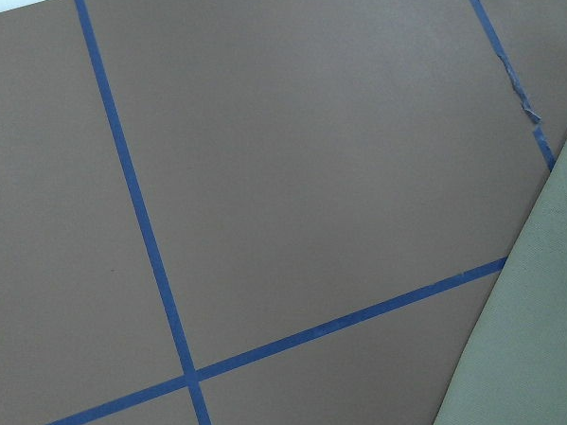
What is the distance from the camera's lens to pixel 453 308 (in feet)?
1.352

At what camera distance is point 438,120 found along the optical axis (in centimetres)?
44.8

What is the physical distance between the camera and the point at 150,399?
0.377 m

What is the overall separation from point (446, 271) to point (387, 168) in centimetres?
11.2

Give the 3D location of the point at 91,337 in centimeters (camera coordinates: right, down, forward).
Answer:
(-16.9, 11.0, 38.3)

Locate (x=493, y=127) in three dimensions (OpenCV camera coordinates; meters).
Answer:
(0.214, -0.087, 0.452)

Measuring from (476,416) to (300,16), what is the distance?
420 mm

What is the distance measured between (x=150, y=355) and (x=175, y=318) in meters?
0.037

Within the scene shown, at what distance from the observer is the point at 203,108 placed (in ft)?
1.418

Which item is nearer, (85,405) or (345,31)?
(85,405)

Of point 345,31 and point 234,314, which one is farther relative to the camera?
point 345,31

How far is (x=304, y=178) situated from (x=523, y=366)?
0.874 ft

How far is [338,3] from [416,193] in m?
0.217

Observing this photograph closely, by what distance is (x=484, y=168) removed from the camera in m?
0.442

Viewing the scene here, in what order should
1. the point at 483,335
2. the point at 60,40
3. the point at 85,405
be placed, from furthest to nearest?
the point at 60,40 > the point at 483,335 > the point at 85,405

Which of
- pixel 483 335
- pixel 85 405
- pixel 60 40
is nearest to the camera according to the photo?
pixel 85 405

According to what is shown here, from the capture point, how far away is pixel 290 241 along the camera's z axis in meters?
0.413

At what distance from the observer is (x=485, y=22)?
0.475m

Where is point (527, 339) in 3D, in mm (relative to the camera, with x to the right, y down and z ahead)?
(226, 118, 409)

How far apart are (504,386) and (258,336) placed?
0.227 metres

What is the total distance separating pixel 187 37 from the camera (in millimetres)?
446

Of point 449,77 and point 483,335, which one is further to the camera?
point 449,77

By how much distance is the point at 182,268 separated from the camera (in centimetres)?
40.1
